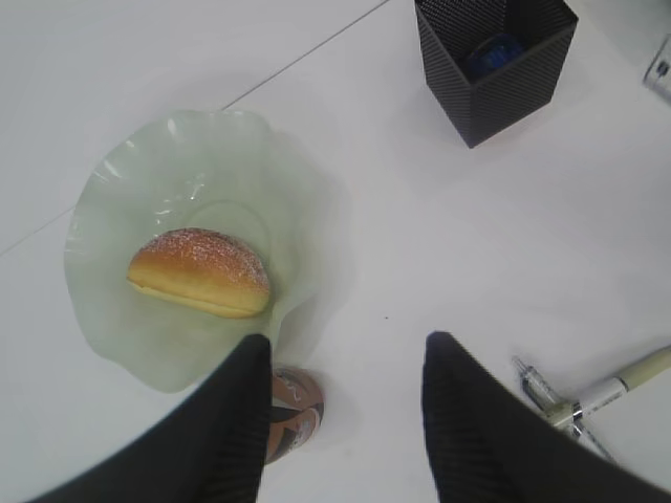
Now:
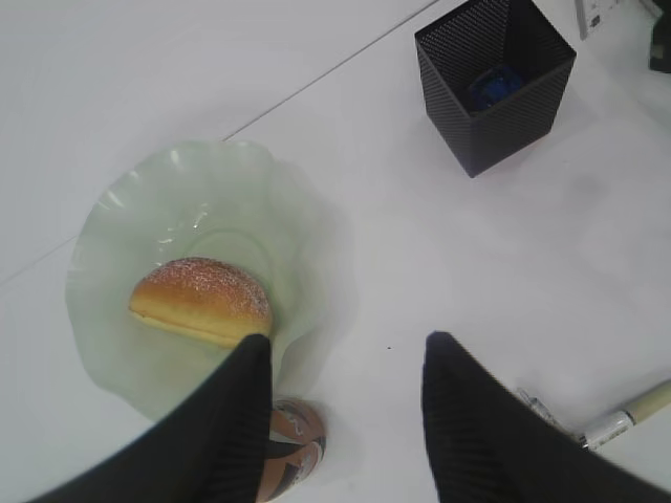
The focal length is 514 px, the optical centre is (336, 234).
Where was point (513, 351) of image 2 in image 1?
[509, 320]
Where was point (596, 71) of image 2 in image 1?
[598, 39]
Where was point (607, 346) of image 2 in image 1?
[602, 315]
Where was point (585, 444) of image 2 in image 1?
[579, 412]
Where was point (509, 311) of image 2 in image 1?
[505, 281]
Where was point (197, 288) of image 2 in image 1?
[195, 258]
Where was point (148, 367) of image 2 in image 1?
[147, 336]
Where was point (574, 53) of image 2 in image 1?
[575, 18]
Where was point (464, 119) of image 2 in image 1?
[464, 87]
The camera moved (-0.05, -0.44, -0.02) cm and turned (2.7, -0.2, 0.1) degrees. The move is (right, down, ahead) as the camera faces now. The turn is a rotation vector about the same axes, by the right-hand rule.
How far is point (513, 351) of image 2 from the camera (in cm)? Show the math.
Same point in image 1: (509, 320)
Lens distortion: small
With the camera's turn undone = (509, 320) rotated by (-2.7, 0.2, -0.1) degrees = (513, 345)
Shift in y = 345 - 351 = -6 px, too small to triangulate
Estimated depth ~ 37.5 cm
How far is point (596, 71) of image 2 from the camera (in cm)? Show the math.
Same point in image 1: (598, 39)
Lens distortion: small
With the camera's turn undone = (598, 39) rotated by (-2.7, 0.2, -0.1) degrees = (596, 65)
Shift in y = 65 - 71 = -6 px, too small to triangulate
Estimated depth ~ 41.0 cm
